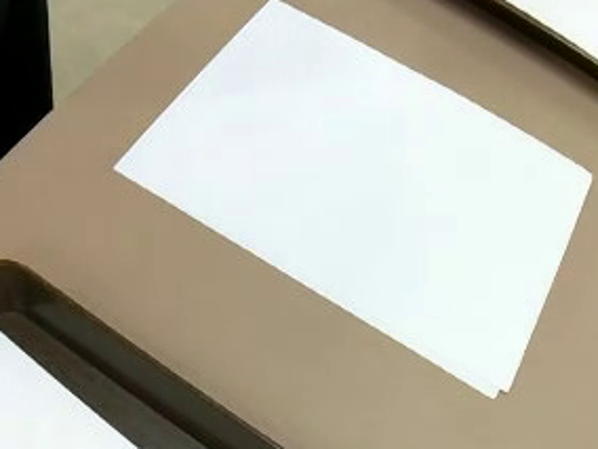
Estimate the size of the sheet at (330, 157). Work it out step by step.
Real size ≈ 29.8 cm
Endpoints: (197, 77), (549, 290)
Size in pixels = sqrt((549 - 197)^2 + (290 - 77)^2) = 411 px
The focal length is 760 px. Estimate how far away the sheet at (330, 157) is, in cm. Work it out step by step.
Distance from the camera = focal length * real size / size in pixels = 760 * 29.8 / 411 = 55.1 cm
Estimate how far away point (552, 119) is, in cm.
58.8
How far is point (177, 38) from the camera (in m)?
0.559
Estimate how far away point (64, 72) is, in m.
1.632
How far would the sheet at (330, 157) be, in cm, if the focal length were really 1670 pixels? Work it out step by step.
Distance from the camera = focal length * real size / size in pixels = 1670 * 29.8 / 411 = 121.1 cm
